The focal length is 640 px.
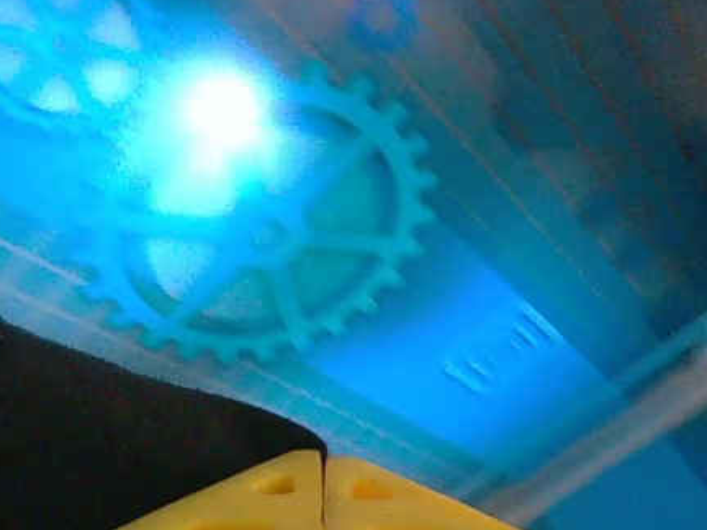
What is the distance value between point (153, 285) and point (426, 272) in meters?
0.243

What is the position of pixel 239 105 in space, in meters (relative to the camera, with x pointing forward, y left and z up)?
(0.426, 0.077, 0.108)

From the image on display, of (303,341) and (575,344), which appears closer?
(303,341)

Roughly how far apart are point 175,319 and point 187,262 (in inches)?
2.41

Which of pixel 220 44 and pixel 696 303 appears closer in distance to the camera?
pixel 220 44

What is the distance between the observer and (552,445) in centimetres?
87.4

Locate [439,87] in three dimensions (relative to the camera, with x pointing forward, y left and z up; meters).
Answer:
(0.467, -0.062, 0.129)

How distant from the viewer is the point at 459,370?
0.701 metres

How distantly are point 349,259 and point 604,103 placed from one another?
0.243 m

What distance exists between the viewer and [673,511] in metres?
0.800

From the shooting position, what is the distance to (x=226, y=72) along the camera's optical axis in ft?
1.338

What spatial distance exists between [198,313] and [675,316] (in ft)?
1.819

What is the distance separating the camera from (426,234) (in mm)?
558

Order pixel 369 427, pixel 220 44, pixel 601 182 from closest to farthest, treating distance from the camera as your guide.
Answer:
pixel 220 44
pixel 601 182
pixel 369 427

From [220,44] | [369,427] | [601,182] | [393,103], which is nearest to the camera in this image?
[220,44]

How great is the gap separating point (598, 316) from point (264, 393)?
374 mm

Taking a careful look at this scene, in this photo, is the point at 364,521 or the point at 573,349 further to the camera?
the point at 573,349

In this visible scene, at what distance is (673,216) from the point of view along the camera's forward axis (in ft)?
2.115

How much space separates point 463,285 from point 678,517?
1.457 feet

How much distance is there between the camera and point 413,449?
2.550 ft

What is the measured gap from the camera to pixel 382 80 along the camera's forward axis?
449 mm

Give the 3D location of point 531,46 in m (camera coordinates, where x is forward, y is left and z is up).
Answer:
(0.468, -0.129, 0.159)

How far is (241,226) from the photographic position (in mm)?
491
